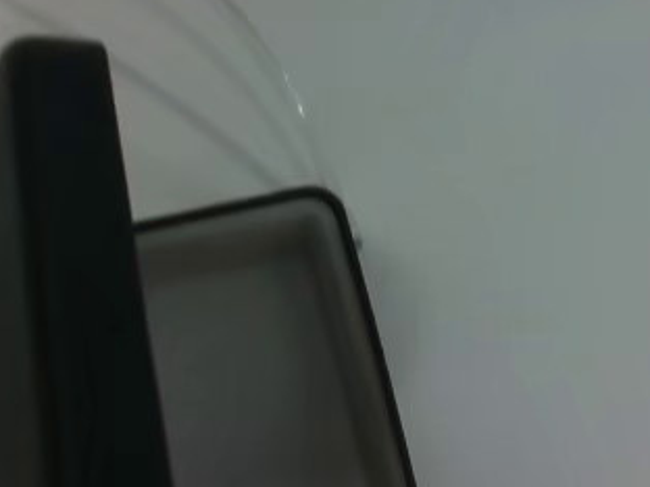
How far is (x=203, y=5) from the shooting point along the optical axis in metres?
0.316

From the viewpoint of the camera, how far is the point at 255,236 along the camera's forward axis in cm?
27.9

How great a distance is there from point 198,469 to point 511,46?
0.129 meters

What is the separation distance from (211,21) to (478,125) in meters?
0.071

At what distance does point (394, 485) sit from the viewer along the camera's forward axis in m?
0.250

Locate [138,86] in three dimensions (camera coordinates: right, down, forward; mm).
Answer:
(-44, -38, 303)

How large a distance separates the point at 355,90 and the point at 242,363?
2.95 inches

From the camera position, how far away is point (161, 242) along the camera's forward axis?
277 millimetres

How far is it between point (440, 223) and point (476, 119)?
0.100 ft

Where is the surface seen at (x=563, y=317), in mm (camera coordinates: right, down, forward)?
(51, 16, 272)

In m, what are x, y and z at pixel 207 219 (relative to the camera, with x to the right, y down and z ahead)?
(-0.026, -0.005, 0.281)

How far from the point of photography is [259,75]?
0.303 meters

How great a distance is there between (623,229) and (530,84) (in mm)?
44

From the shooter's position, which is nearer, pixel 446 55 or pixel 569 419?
pixel 569 419

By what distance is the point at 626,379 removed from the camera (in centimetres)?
26.5

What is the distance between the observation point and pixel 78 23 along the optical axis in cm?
31.3

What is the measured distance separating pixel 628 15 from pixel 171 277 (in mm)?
132

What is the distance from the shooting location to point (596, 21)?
1.027ft

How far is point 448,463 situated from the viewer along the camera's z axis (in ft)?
0.839
